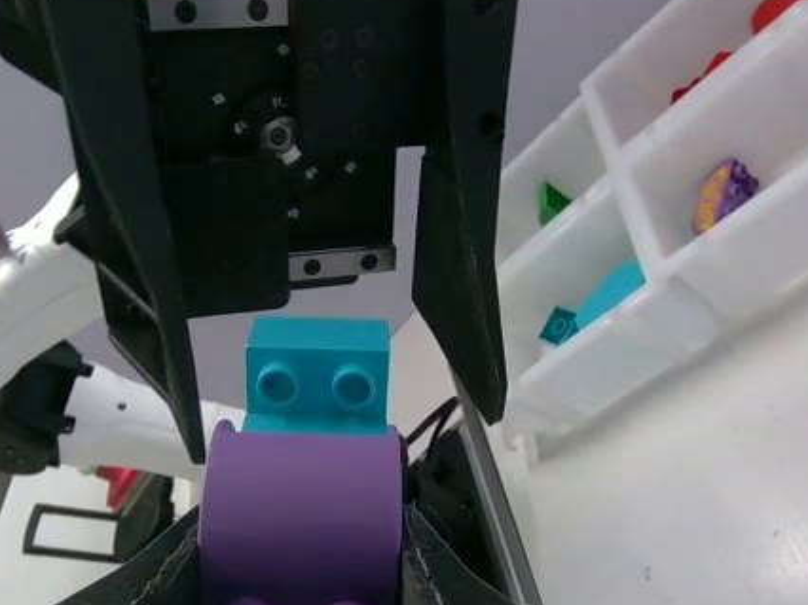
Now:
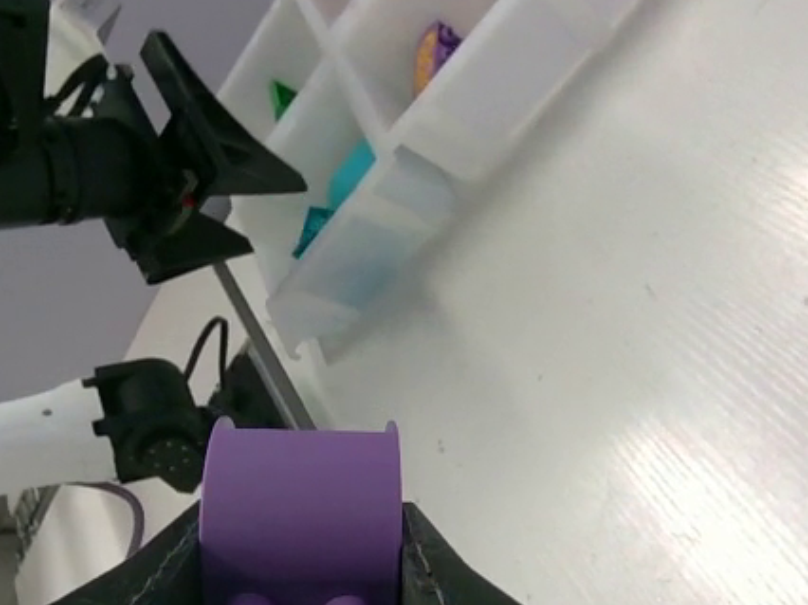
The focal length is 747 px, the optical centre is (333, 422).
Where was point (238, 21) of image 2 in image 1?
[520, 123]
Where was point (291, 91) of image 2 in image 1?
[564, 198]
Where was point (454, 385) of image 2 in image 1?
[674, 517]
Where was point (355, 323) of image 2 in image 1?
[578, 429]
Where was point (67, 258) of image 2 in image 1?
[308, 306]
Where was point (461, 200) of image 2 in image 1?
[720, 335]
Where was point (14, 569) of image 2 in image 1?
hidden
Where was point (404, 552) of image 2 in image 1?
on the gripper
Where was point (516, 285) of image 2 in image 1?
[766, 433]
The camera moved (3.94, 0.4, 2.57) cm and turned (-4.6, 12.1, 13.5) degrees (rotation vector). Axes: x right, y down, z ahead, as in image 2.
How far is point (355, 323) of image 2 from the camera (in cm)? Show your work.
Same point in image 1: (578, 429)
Lens distortion: small
Corrected for the turn = (578, 429) rotated by (4.6, -12.1, -13.5) degrees = (403, 333)
Shift in x = 403 - 355 = 48 px
Pixels from centre = 403 - 333 = 70 px
Depth = (focal length * move right - pixels from centre * move ahead) / shift = (747 * 3.94 - 70 * 2.57) / 48 = (2943.18 - 179.9) / 48 = 2763.28 / 48 = 57.6 cm
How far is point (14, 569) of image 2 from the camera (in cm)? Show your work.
Same point in image 1: hidden, so can't triangulate
Depth ≈ 110.5 cm
